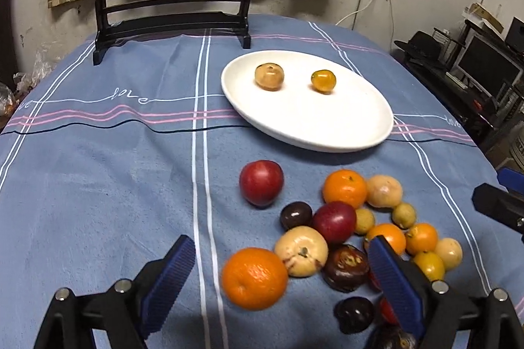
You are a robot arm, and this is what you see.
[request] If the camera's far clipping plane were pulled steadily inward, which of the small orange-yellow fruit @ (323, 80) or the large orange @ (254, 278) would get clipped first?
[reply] The small orange-yellow fruit.
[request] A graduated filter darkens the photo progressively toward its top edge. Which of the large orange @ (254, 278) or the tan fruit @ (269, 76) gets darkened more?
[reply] The tan fruit.
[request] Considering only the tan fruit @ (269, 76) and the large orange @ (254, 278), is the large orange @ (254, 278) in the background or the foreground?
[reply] The foreground.
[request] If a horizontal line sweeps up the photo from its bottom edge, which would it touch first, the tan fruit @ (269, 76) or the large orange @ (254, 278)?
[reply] The large orange.
